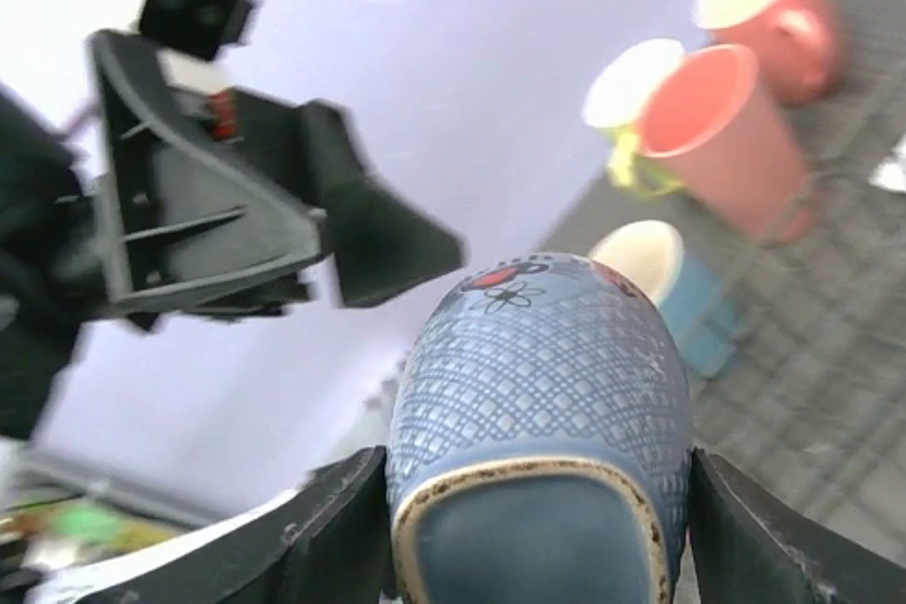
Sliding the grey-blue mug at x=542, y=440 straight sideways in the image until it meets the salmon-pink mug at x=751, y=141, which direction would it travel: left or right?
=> right
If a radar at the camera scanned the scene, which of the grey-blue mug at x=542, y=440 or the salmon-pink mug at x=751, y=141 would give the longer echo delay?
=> the salmon-pink mug
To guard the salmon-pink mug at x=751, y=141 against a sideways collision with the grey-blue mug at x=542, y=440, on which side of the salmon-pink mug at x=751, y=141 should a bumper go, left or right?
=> left
